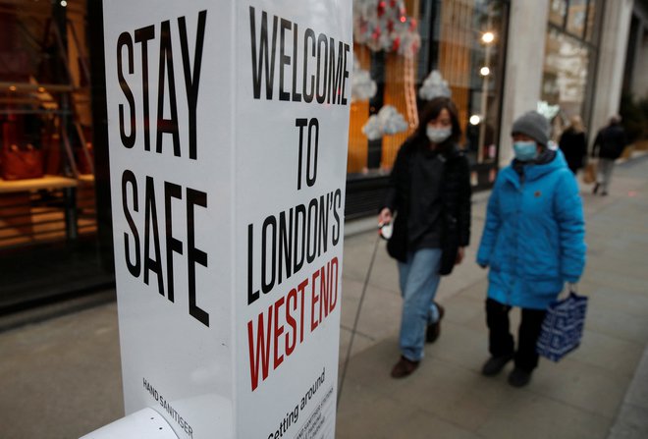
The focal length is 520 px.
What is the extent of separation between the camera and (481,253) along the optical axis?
143 inches

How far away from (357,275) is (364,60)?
3.39 meters

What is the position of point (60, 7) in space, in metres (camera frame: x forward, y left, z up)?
(4.72, 2.40, 1.93)

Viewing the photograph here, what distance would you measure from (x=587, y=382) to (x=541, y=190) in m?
1.48

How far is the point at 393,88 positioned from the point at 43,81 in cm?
494

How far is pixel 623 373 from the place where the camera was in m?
3.78

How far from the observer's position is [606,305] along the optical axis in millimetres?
5199

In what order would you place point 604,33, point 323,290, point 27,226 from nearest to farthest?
1. point 323,290
2. point 27,226
3. point 604,33

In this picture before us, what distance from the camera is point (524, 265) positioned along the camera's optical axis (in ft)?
10.9

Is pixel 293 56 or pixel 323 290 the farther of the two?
pixel 323 290

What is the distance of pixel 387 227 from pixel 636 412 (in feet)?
6.38

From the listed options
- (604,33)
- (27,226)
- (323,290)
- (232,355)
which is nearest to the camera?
(232,355)

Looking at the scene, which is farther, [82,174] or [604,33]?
[604,33]

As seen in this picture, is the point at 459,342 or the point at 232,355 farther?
the point at 459,342

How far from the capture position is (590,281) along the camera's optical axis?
5961mm

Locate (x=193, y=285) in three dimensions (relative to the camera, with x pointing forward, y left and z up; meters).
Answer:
(1.24, 0.31, -0.16)

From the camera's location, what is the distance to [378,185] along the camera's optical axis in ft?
26.2

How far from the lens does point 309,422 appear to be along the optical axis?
1644mm

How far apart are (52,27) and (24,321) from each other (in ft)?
8.95

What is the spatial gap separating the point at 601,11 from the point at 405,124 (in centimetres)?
1383

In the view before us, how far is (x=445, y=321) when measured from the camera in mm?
4637

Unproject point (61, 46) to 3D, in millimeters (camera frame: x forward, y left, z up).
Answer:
(4977, 2521, 1659)

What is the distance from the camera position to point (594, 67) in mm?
18281
